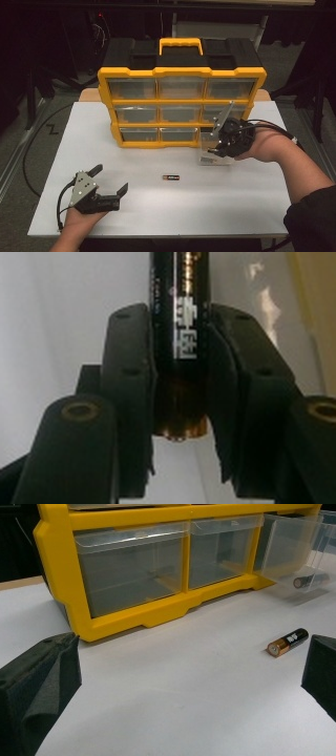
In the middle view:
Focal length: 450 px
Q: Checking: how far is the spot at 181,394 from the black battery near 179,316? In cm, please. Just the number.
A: 1.6
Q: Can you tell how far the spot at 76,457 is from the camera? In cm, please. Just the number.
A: 6.2
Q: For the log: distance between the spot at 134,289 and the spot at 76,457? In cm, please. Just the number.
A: 17.4
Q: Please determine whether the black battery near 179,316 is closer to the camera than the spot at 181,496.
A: Yes.
